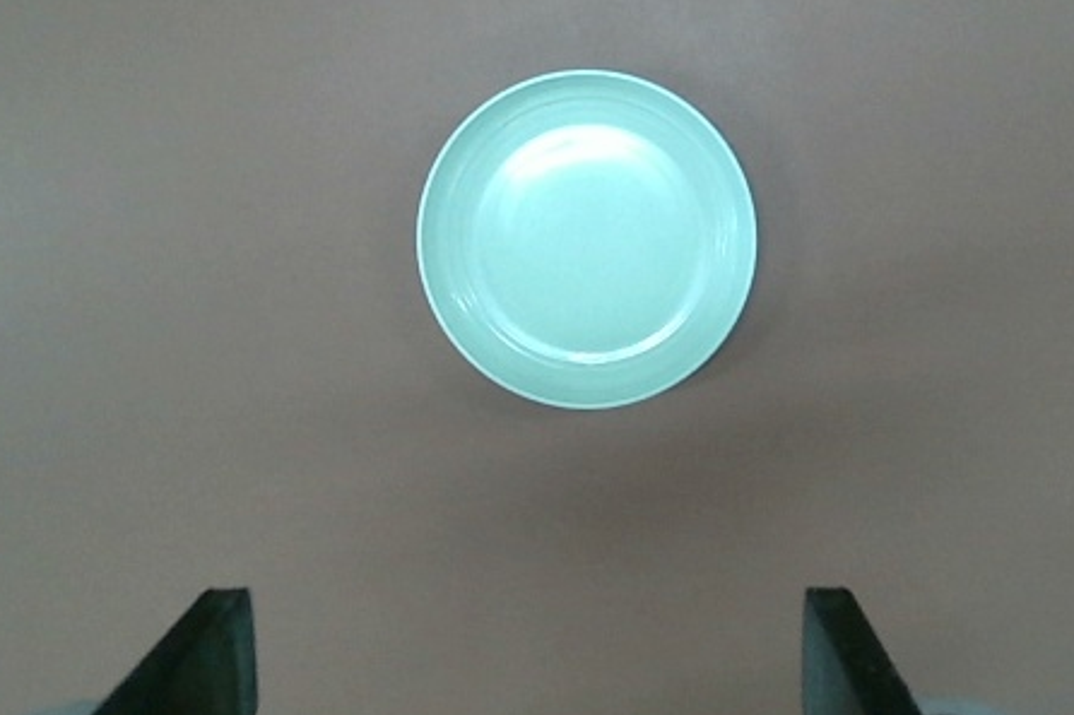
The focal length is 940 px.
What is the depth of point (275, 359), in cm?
58.7
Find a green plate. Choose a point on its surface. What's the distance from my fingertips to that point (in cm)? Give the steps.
Where the fingertips would meet: pixel (531, 608), depth ≈ 16.4 cm
Green plate: pixel (588, 237), depth ≈ 56.1 cm
Ahead = object depth - fingertip depth = 56.1 - 16.4 = 39.7 cm
Right of the fingertips ≈ 0.9 cm
Down from the fingertips ≈ -7.4 cm
Total distance = sqrt(ahead^2 + right^2 + down^2) = sqrt(39.7^2 + 0.9^2 + (-7.4)^2) = 40.4 cm
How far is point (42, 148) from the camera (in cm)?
58.3
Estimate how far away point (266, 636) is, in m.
0.606
